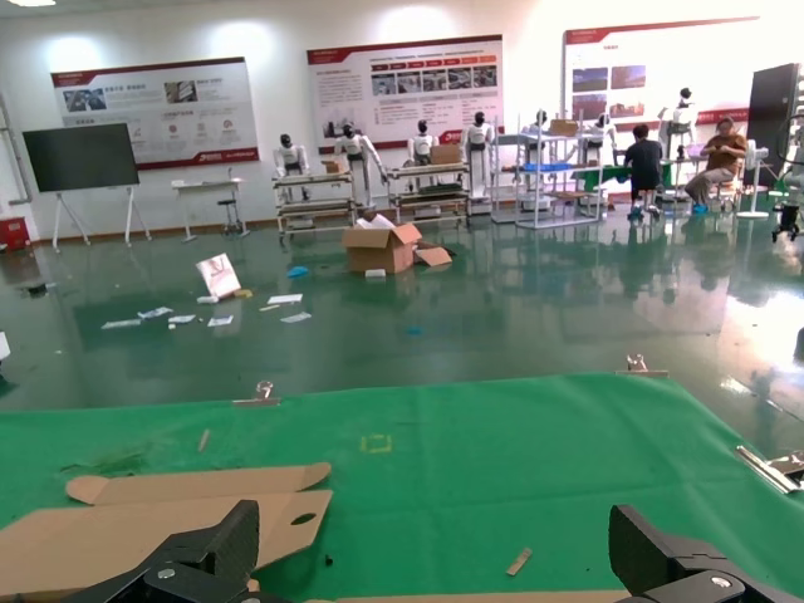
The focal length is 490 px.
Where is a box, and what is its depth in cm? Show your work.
Pixel: (372, 250)
Endpoints: (346, 252), (413, 247)
Span in the image = sqrt((413 - 346)^2 + (252 - 247)^2) = 67 px
True span: about 61.4 cm
Distance = focal length * true span / span in the image = 490 * 61.4 / 67 = 449.0 cm
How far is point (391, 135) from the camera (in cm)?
664.7
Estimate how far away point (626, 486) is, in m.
0.516
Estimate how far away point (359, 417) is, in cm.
69.9
